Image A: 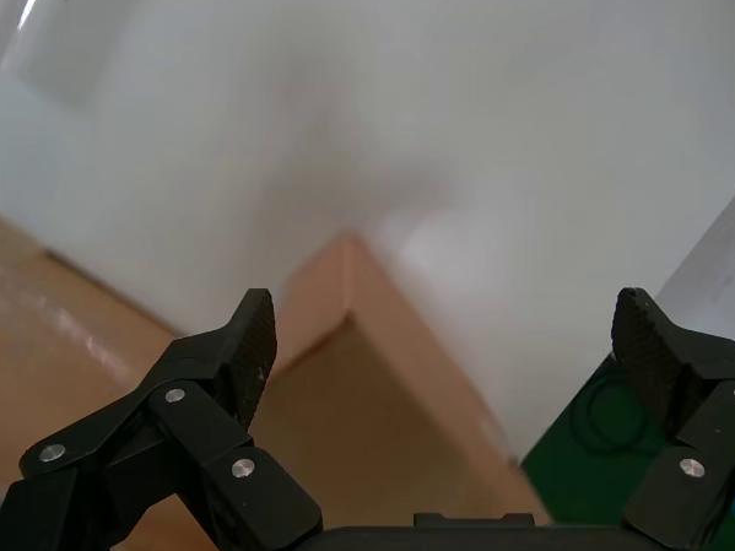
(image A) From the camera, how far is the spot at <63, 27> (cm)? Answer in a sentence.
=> The spot at <63, 27> appears at a camera distance of 32.6 cm.
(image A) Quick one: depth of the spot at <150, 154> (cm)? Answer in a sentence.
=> The distance from the camera to the spot at <150, 154> comes out to 35.1 cm.
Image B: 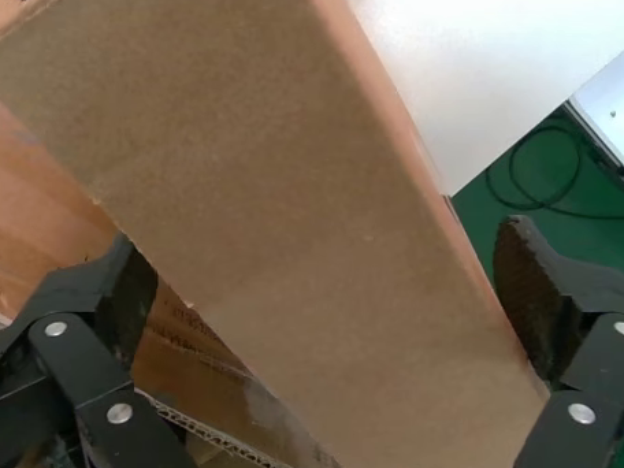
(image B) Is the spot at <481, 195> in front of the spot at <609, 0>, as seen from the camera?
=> no
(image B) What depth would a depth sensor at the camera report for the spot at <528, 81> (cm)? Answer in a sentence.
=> Relative to the camera, the spot at <528, 81> sits at a depth of 35.1 cm.
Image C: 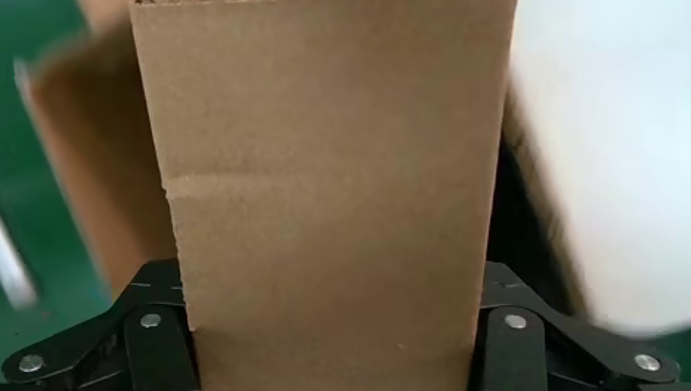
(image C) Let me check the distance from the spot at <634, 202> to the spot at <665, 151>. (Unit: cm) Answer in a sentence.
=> The actual distance between the spot at <634, 202> and the spot at <665, 151> is close to 4.5 cm.
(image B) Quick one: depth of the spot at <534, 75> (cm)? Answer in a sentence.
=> The spot at <534, 75> sits 34.9 cm from the camera.
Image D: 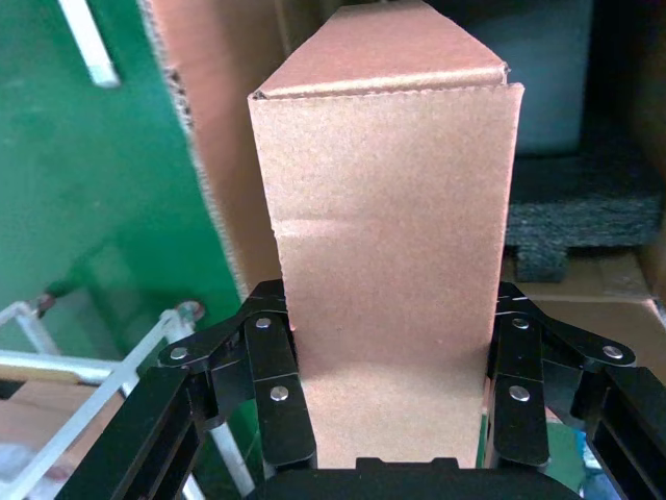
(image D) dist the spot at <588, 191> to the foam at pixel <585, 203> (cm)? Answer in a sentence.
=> Measured in 3D, the distance from the spot at <588, 191> to the foam at pixel <585, 203> is 1.8 cm.
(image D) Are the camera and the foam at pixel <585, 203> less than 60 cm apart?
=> yes
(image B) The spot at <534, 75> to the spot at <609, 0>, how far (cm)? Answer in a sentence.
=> A string stretched from the spot at <534, 75> to the spot at <609, 0> would measure 5.3 cm.
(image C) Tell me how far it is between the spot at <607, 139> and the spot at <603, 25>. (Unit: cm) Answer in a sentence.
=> Measured point to point, the spot at <607, 139> and the spot at <603, 25> are 8.6 cm apart.
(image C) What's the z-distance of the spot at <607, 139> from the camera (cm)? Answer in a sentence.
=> Relative to the camera, the spot at <607, 139> sits at a depth of 52.8 cm.
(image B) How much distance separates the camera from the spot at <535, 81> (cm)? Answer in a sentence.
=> The estimated depth of the spot at <535, 81> from the camera is 35.1 cm.
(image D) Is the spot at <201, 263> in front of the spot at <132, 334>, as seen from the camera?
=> yes
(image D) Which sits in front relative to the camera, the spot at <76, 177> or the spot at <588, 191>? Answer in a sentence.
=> Comparing how far the spot at <76, 177> and the spot at <588, 191> are from the camera, the nearer is the spot at <588, 191>.
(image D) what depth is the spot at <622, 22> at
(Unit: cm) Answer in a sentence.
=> In camera coordinates, the spot at <622, 22> has a depth of 43.6 cm.
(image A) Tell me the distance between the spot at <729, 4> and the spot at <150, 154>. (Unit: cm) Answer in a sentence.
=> Measured point to point, the spot at <729, 4> and the spot at <150, 154> are 41.0 cm apart.
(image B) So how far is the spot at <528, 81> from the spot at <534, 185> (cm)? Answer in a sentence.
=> Taking depth into account, the spot at <528, 81> and the spot at <534, 185> are 80.4 cm apart.
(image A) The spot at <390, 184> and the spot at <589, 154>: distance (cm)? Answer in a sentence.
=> The direct distance between the spot at <390, 184> and the spot at <589, 154> works out to 14.4 cm.
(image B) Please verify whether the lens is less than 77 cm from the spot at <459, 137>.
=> yes
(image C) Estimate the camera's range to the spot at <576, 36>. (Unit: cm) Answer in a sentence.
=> The camera sees the spot at <576, 36> at a depth of 50.9 cm.
